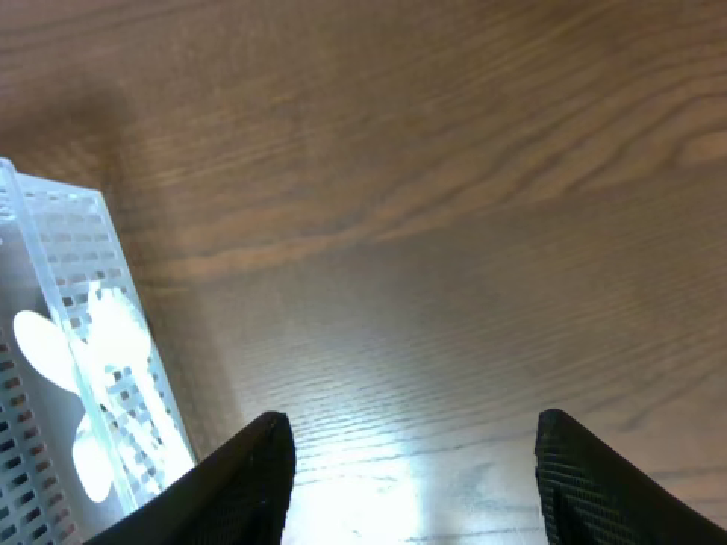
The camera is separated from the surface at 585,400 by 35 cm.
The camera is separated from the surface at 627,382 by 34 cm.
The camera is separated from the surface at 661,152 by 32 cm.
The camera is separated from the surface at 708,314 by 33 cm.
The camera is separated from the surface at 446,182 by 35 cm.
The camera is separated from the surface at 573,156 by 33 cm.
